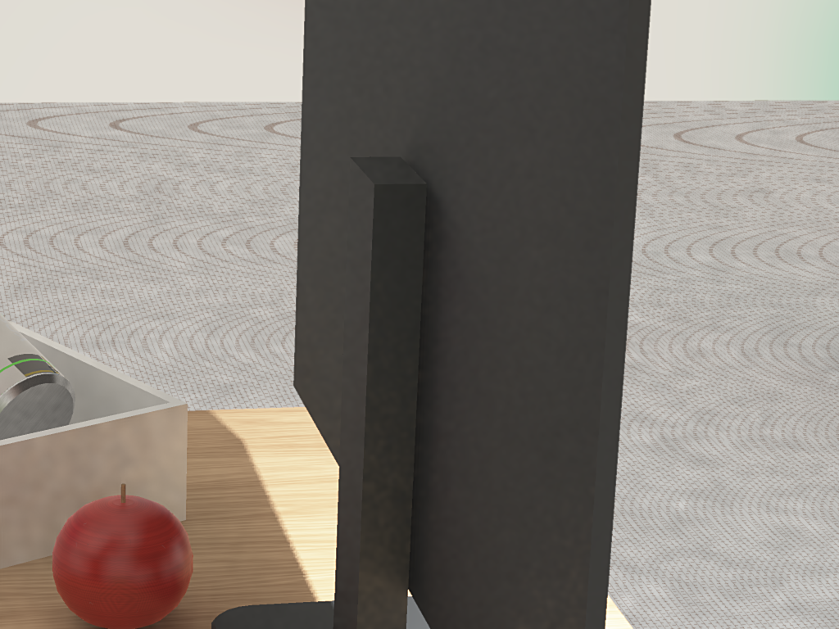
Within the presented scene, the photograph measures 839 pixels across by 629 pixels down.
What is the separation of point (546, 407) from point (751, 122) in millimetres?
5130

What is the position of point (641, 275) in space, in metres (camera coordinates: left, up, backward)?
(-0.431, 0.076, -4.490)

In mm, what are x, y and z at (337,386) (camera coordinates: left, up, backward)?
(46, -40, -1299)

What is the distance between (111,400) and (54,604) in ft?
0.620

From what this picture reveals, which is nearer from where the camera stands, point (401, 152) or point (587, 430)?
point (587, 430)

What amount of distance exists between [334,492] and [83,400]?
16.9 centimetres

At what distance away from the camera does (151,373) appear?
3.789 m

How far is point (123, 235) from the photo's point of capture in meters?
4.606

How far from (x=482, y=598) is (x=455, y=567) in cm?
4.6

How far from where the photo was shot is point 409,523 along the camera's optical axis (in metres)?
1.123

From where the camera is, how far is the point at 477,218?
0.993m

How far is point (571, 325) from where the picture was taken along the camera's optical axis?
2.838 feet

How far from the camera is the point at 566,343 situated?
0.872 m

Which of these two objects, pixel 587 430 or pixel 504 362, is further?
pixel 504 362

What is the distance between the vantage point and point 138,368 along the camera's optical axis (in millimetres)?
3810

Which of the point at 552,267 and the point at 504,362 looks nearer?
the point at 552,267

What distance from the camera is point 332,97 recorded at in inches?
50.82

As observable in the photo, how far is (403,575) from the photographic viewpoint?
44.51 inches

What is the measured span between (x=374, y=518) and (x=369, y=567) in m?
0.026

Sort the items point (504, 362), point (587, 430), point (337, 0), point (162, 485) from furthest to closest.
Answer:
point (162, 485)
point (337, 0)
point (504, 362)
point (587, 430)

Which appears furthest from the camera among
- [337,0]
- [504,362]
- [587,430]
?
[337,0]

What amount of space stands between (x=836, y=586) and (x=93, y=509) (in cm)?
198.6

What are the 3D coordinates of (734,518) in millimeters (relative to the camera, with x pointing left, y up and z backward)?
(-448, -290, -3281)
